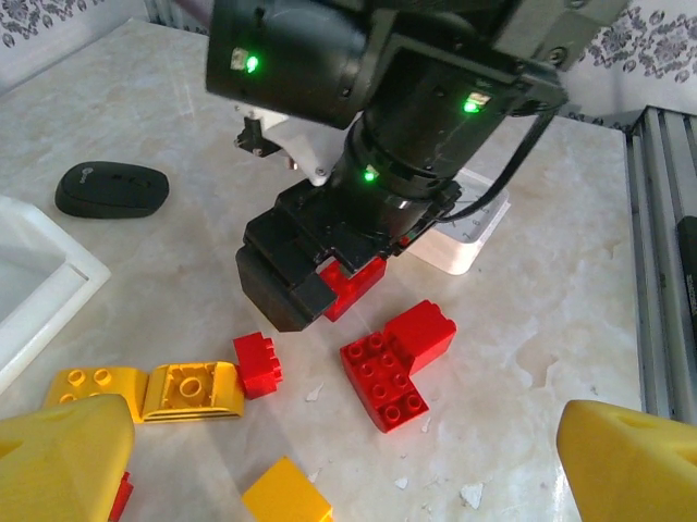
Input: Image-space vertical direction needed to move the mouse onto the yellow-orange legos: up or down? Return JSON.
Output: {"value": "down"}
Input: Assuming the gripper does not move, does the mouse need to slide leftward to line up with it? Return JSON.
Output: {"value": false}
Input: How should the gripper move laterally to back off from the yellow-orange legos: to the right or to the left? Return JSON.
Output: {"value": "right"}
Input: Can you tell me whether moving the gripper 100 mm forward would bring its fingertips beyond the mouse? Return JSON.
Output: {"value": false}
